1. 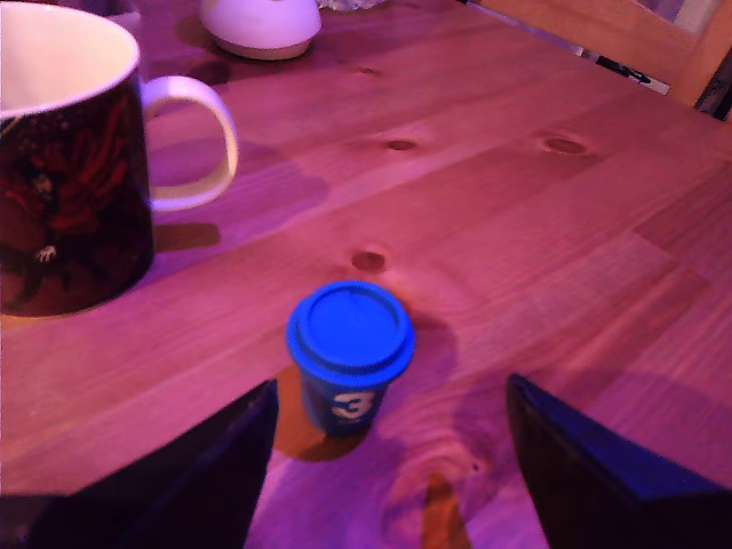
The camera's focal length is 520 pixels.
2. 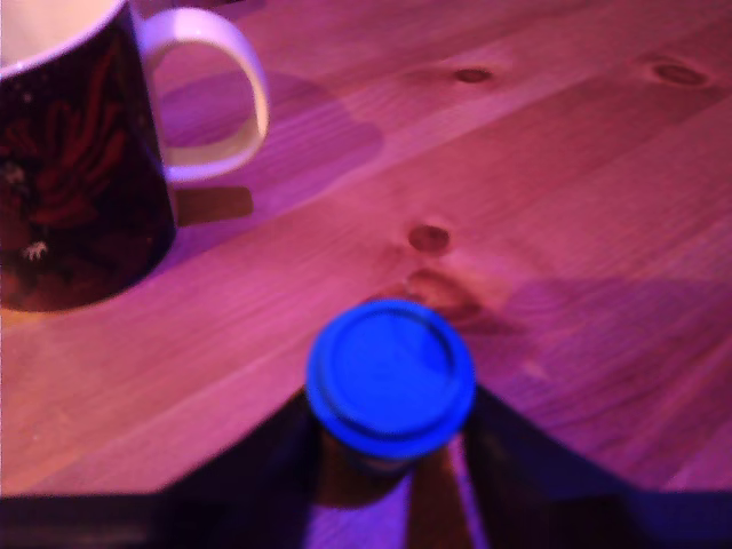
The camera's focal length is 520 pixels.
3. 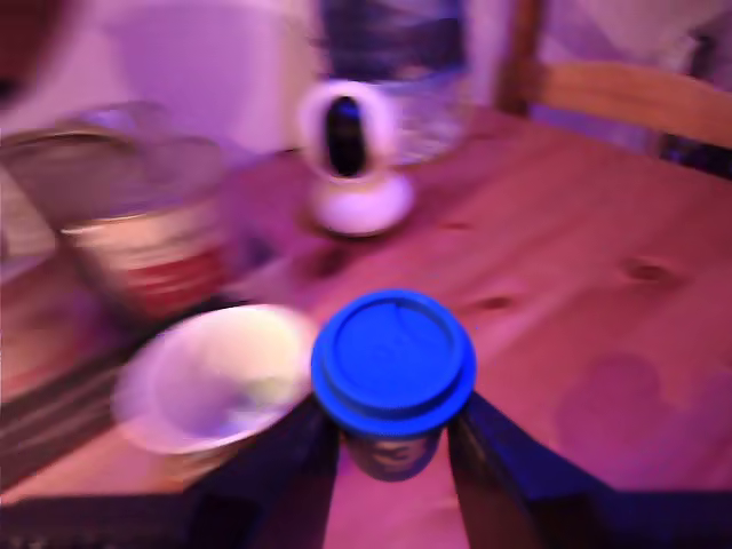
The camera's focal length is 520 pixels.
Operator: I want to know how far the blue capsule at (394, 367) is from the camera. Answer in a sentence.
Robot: The distance from the camera to the blue capsule at (394, 367) comes out to 0.105 m.
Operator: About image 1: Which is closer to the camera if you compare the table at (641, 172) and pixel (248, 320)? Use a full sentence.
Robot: Checking the table at (641, 172) against pixel (248, 320), the one with less depth is pixel (248, 320).
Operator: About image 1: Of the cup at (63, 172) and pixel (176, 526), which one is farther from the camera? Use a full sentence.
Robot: Of pixel (176, 526) and the cup at (63, 172), the camera is farther from the cup at (63, 172).
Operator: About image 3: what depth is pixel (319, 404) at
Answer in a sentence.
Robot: The distance from the camera to pixel (319, 404) comes out to 0.112 m.
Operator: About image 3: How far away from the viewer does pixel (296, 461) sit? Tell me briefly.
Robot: From the lens, pixel (296, 461) is about 0.092 m away.
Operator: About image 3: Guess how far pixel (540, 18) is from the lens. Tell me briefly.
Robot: Pixel (540, 18) lies at roughly 0.593 m from the camera.
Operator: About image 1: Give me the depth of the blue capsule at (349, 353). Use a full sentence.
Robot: The camera sees the blue capsule at (349, 353) at a depth of 0.136 m.
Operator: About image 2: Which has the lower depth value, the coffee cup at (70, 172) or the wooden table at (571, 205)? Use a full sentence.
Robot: The coffee cup at (70, 172) and the wooden table at (571, 205) differ in depth, and the closer of them is the coffee cup.
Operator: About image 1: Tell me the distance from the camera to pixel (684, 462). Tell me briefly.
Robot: The distance between the lens and pixel (684, 462) is 0.172 m.
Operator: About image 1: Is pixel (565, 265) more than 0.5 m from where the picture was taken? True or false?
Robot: false
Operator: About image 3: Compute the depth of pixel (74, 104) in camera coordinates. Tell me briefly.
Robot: The z-distance from the camera to pixel (74, 104) is 0.441 m.
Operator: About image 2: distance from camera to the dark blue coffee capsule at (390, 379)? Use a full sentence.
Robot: The dark blue coffee capsule at (390, 379) sits 0.098 m from the camera.
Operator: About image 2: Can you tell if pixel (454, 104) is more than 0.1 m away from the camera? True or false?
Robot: true
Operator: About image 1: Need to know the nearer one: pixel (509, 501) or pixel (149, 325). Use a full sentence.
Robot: Of pixel (149, 325) and pixel (509, 501), the one nearer the lens is pixel (509, 501).
